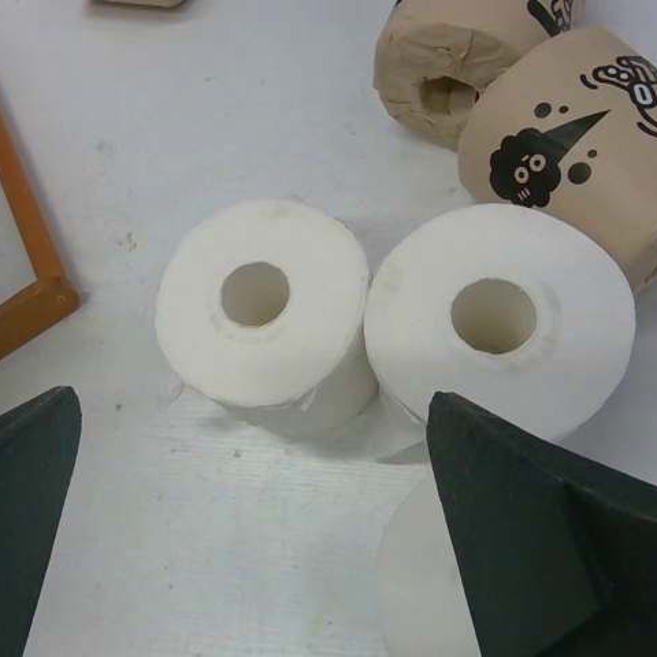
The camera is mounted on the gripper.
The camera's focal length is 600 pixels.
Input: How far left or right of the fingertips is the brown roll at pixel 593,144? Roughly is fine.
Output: right 15 cm
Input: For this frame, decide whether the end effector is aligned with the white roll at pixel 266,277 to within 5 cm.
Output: no
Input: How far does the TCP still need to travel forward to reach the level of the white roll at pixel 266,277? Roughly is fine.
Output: 13 cm
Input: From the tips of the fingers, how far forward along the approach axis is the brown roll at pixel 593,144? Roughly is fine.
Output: 15 cm
